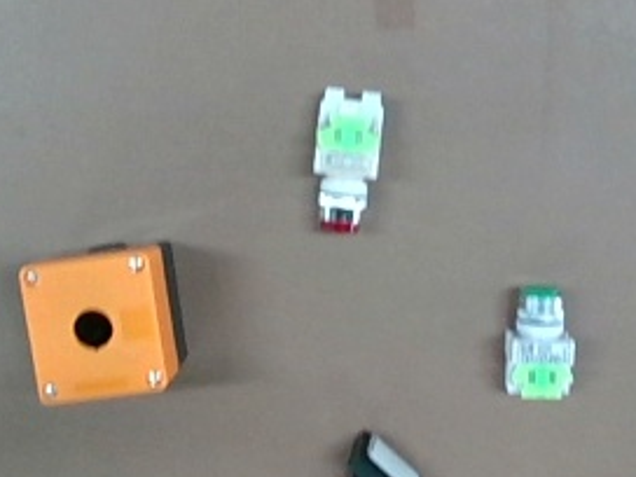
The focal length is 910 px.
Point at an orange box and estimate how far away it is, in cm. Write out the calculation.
Location: (104, 312)
Edges: (29, 335), (179, 312)
Size in pixels = sqrt((179 - 29)^2 + (335 - 312)^2) = 152 px
Actual size ≈ 8.2 cm
Distance from the camera = focal length * actual size / size in pixels = 910 * 8.2 / 152 = 49.1 cm
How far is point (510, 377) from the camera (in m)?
0.54
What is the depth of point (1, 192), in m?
0.54
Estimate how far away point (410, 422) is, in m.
0.56
